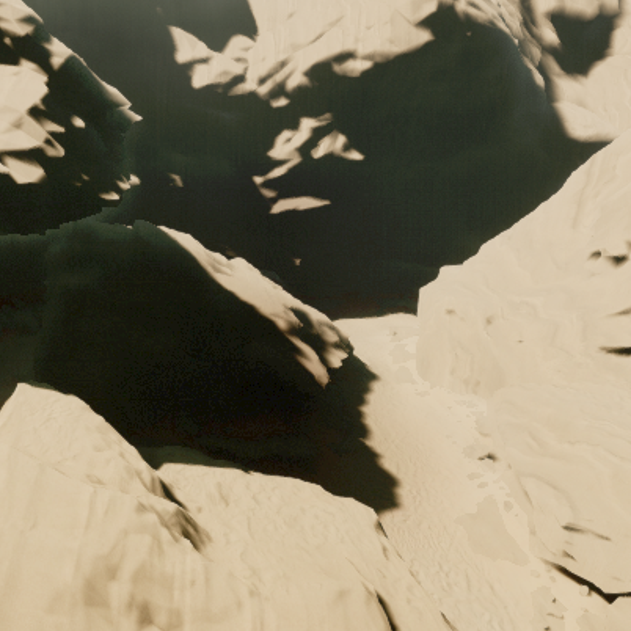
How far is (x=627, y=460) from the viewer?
22391 millimetres

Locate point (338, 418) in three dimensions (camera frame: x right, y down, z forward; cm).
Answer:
(124, 641, 3103)

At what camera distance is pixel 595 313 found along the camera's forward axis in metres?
32.2

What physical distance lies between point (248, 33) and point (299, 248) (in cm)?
2556

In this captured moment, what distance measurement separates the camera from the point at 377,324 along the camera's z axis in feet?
202

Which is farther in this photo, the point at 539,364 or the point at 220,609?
the point at 539,364

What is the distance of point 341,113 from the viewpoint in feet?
195

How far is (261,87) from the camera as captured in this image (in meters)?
59.1

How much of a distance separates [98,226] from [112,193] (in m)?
14.8

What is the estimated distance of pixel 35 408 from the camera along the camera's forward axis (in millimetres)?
13258

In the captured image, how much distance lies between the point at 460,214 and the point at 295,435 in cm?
5104

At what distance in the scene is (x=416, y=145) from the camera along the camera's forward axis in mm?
65006

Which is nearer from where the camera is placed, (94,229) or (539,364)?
(94,229)

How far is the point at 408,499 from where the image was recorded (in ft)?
84.8

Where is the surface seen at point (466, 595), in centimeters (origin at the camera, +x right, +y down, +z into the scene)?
(606, 1150, 2080)

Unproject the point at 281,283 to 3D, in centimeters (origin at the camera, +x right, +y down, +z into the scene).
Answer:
(-512, -430, 7101)

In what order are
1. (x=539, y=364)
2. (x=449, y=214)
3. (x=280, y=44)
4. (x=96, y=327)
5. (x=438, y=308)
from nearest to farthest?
(x=96, y=327)
(x=539, y=364)
(x=438, y=308)
(x=280, y=44)
(x=449, y=214)

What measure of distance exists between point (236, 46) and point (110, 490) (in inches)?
2388

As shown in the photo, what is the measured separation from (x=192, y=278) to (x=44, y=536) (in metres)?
21.8

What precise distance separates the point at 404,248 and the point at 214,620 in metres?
59.1

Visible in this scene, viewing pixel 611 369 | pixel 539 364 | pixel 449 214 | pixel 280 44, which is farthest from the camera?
pixel 449 214

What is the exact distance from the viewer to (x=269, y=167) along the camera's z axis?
6037 cm

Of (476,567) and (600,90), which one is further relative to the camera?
(600,90)
